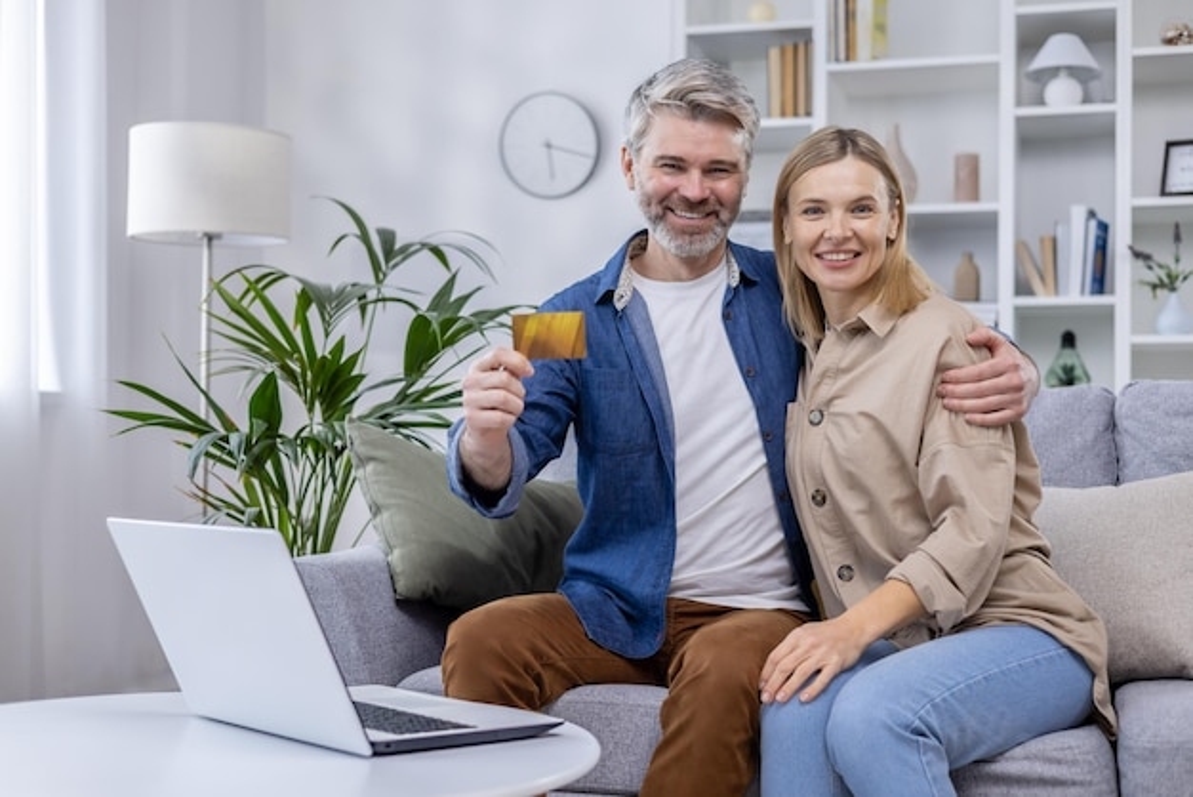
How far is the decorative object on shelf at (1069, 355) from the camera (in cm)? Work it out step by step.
Edge pixels: (1067, 329), (1067, 387)
Actual size ≈ 16.1 cm
Size in pixels = 387 − 329 = 58 px
Focal length ≈ 1540 px
Distance from the camera = focal length × actual size / size in pixels = 1540 × 16.1 / 58 = 427.5 cm
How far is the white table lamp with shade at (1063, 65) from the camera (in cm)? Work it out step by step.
Edge pixels: (1044, 43), (1083, 101)
Actual size ≈ 19.4 cm
Size in pixels = √((1083 − 1044)² + (101 − 43)²) = 70 px
Distance from the camera = focal length × actual size / size in pixels = 1540 × 19.4 / 70 = 426.8 cm
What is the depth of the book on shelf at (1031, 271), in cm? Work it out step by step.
Edge pixels: (1018, 239), (1042, 296)
Actual size ≈ 17.4 cm
Size in pixels = √((1042 − 1018)² + (296 − 239)²) = 62 px
Distance from the camera = focal length × actual size / size in pixels = 1540 × 17.4 / 62 = 432.2 cm
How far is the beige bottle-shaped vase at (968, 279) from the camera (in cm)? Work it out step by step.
Edge pixels: (966, 251), (966, 301)
Actual size ≈ 14.2 cm
Size in pixels = 301 − 251 = 50 px
Distance from the camera = focal length × actual size / size in pixels = 1540 × 14.2 / 50 = 437.4 cm
